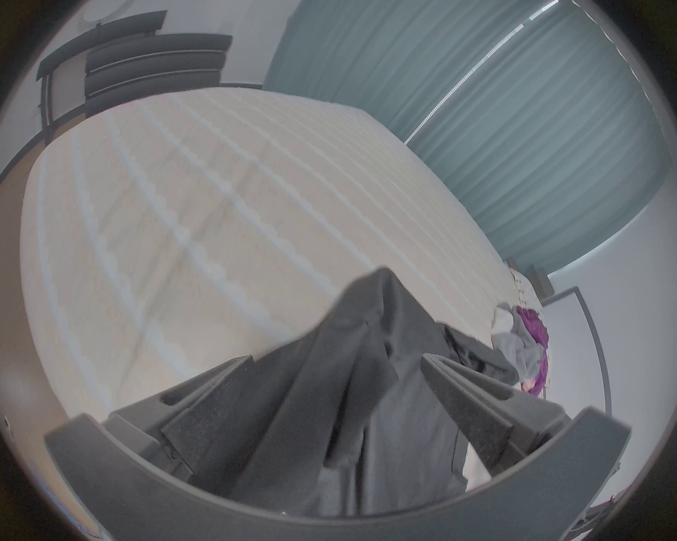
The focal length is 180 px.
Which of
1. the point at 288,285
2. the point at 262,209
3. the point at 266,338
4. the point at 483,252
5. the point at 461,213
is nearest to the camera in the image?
the point at 266,338

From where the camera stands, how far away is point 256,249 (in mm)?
185

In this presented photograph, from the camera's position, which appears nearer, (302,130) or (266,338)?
(266,338)

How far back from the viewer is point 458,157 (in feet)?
3.39

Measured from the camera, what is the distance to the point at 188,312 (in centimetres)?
12.6

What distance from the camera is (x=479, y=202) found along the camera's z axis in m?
1.13

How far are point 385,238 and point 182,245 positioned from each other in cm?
29.0

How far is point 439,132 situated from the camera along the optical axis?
99.9 centimetres

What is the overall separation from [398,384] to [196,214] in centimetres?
30.1

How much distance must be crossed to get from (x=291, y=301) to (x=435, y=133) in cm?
150.4

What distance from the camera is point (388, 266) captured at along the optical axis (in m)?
0.28

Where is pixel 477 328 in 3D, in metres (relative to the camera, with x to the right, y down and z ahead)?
(0.334, 0.138, 0.361)

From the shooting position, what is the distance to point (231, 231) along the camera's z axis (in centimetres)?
17.8

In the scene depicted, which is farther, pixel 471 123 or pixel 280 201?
pixel 471 123

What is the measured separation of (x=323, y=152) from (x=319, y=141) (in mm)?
55

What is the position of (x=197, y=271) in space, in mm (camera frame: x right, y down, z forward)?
(-130, 1, 144)

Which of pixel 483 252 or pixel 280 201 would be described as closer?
pixel 280 201

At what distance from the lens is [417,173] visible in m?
0.70

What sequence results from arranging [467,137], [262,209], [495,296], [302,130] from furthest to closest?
[467,137] → [495,296] → [302,130] → [262,209]

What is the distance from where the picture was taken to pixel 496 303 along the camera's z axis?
1.710 feet

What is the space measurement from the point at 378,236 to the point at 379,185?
0.18 meters

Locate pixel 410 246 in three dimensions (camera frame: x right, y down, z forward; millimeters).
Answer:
(143, -47, 346)

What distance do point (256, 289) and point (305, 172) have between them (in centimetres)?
22.6
